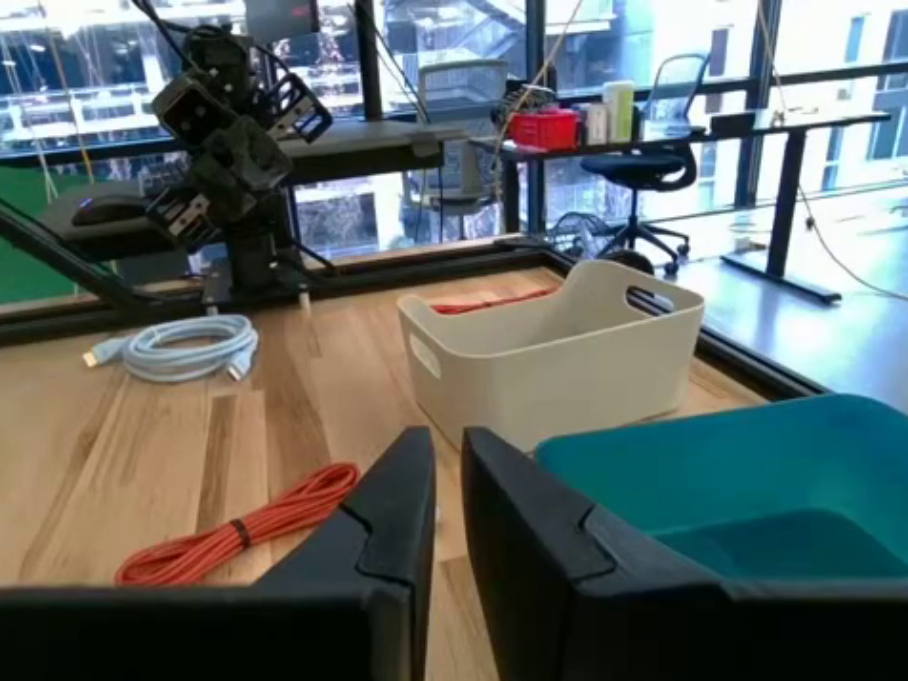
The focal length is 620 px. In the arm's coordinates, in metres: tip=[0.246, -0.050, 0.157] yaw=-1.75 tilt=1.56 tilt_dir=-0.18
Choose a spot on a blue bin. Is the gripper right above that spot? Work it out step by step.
Blue bin: pixel (800, 489)
Spot straight below the gripper: below the picture
Gap right in the picture ≈ 0.194 m
Gap up in the picture ≈ 0.184 m
Picture right, in the arm's axes = (cos(yaw), sin(yaw)) = (cos(-1.75), sin(-1.75)) = (-0.178, -0.984)
Picture up, in the arm's axes = (-sin(yaw), cos(yaw)) = (0.984, -0.178)
Move = gap right × picture right + gap up × picture up = 0.194 × (-0.178, -0.984) + 0.184 × (0.984, -0.178) = (0.147, -0.224) m
New position = tip + move = (0.246, -0.050) + (0.147, -0.224) = (0.393, -0.274) m
Distance to move = √(0.147² + (-0.224)²) = 0.268 m
Lined up (within 0.02 m)? 0.268 ≥ 0.02, so no
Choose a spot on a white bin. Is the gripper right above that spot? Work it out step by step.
White bin: pixel (556, 365)
Spot straight below the gripper: below the picture
Gap right in the picture ≈ 0.081 m
Gap up in the picture ≈ 0.256 m
Picture right, in the arm's axes = (cos(yaw), sin(yaw)) = (cos(-1.75), sin(-1.75)) = (-0.178, -0.984)
Picture up, in the arm's axes = (-sin(yaw), cos(yaw)) = (0.984, -0.178)
Move = gap right × picture right + gap up × picture up = 0.081 × (-0.178, -0.984) + 0.256 × (0.984, -0.178) = (0.237, -0.125) m
New position = tip + move = (0.246, -0.050) + (0.237, -0.125) = (0.483, -0.175) m
Distance to move = √(0.237² + (-0.125)²) = 0.268 m
Lined up (within 0.02 m)? 0.268 ≥ 0.02, so no
